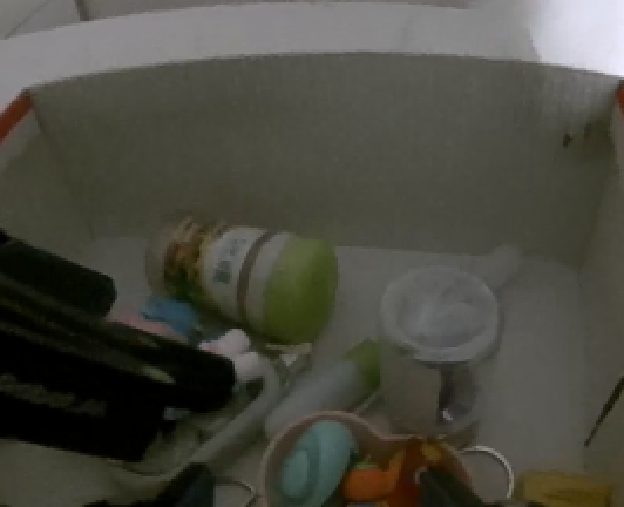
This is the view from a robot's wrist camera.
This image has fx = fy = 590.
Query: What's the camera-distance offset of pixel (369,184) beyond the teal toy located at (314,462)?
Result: 79 mm
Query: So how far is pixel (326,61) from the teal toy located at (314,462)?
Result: 145 mm
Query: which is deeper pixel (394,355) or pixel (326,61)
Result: pixel (326,61)
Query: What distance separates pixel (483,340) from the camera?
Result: 165 mm
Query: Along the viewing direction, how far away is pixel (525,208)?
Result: 240 mm
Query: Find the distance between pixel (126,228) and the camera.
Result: 301 mm
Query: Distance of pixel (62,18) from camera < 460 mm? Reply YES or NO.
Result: NO
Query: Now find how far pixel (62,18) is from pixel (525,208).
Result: 1225 mm
